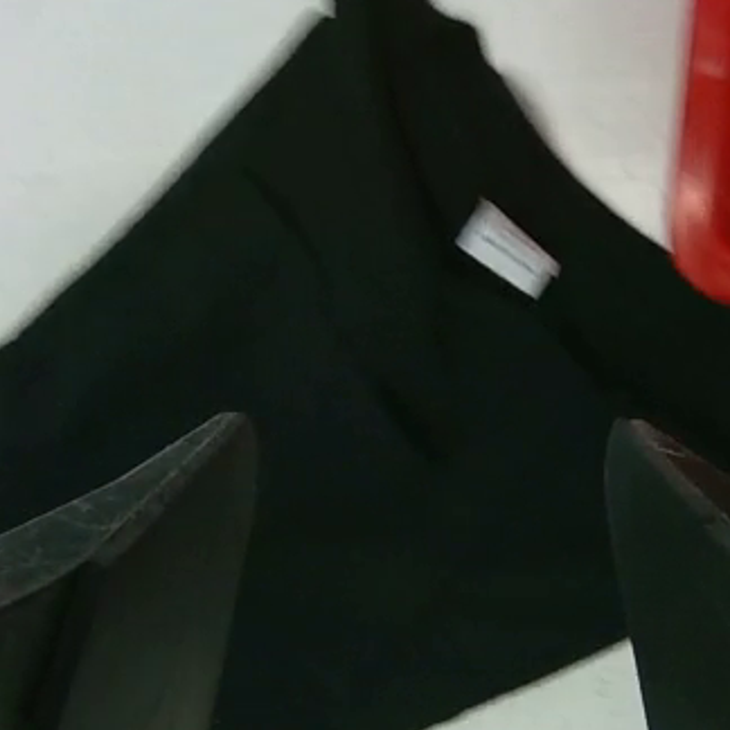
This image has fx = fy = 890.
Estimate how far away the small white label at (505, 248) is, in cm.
32.5
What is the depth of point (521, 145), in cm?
32.0
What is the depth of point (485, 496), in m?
0.34
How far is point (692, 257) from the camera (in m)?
0.24
